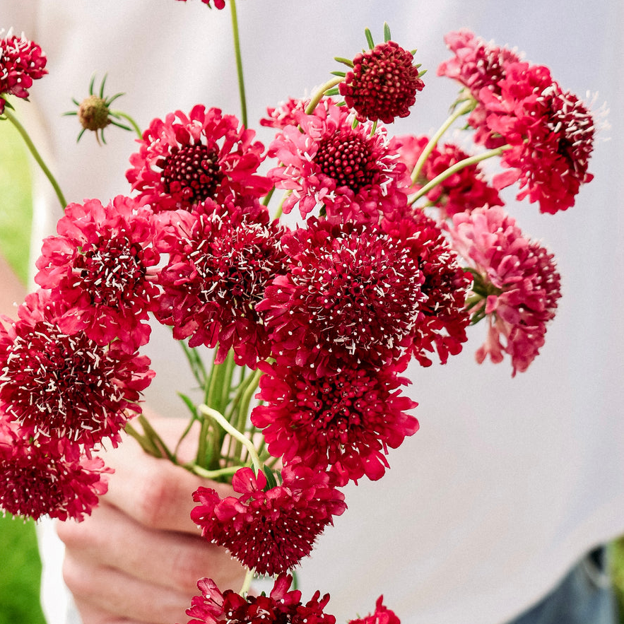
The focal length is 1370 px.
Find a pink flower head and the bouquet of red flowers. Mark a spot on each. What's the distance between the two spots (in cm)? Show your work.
Pink flower head: at (507, 283), depth ≈ 47.3 cm
Bouquet of red flowers: at (258, 323), depth ≈ 43.4 cm
Gap across the image ≈ 8.8 cm
Depth gap = 47.3 - 43.4 = 3.9 cm
Distance = √(gap across the image² + depth gap²) = √(8.8² + 3.9²) = 9.6 cm
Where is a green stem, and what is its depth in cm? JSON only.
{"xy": [238, 60], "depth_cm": 46.9}
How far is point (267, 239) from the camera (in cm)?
43.1
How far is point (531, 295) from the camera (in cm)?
47.1
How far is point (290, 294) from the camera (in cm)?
42.0
